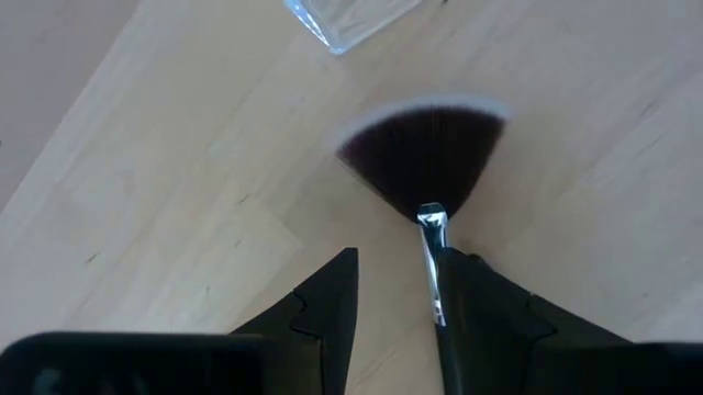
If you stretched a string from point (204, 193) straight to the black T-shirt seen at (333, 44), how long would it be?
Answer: The camera can't see the black T-shirt from here.
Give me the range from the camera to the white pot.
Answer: This photo doesn't show any white pot.
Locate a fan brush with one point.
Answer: (431, 177)
